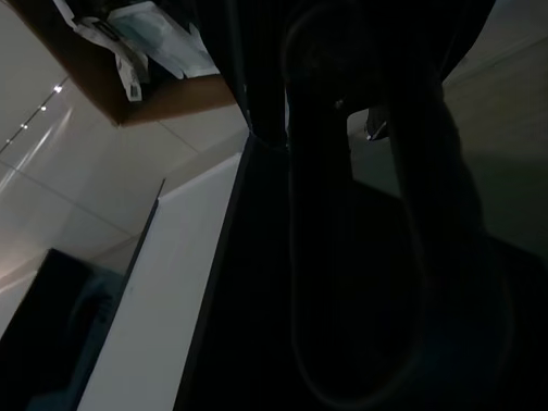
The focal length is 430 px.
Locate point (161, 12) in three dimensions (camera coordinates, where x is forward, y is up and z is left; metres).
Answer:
(0.625, 0.283, 0.164)

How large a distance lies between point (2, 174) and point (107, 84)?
619 mm

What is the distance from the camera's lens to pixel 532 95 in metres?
0.819

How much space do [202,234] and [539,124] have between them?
719mm

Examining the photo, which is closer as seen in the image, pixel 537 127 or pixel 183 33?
pixel 183 33

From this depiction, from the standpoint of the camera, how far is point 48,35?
0.657m

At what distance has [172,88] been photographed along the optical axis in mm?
794

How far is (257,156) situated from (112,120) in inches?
11.45

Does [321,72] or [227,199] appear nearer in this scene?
[321,72]

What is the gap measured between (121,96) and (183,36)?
0.616 feet

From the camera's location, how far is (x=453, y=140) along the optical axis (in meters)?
0.069

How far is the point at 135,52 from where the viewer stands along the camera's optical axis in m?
0.718

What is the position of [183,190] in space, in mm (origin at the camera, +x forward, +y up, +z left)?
(1017, 36, 212)

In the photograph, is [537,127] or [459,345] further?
[537,127]

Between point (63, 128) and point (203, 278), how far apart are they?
53.6cm

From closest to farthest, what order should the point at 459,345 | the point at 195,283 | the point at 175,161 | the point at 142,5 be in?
1. the point at 459,345
2. the point at 142,5
3. the point at 195,283
4. the point at 175,161

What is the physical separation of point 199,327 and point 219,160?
0.400 m

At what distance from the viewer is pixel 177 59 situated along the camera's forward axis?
0.743m

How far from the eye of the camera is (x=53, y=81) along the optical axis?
0.909 m

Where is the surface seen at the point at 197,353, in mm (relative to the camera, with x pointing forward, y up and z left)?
(677, -229, 118)

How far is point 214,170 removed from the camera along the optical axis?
96.2 cm

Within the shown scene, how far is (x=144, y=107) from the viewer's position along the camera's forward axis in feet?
2.609

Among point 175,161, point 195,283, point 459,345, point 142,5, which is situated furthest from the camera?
point 175,161
